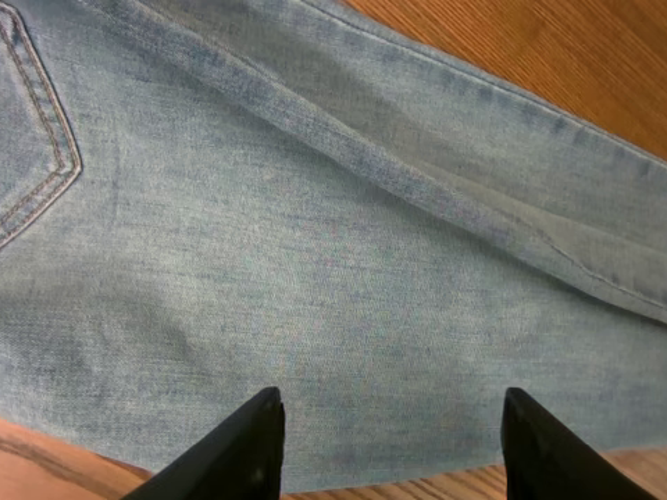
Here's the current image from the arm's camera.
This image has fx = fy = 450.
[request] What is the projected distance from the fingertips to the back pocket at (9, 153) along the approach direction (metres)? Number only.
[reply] 0.119
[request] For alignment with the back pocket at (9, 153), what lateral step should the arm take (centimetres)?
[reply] left: 16.6
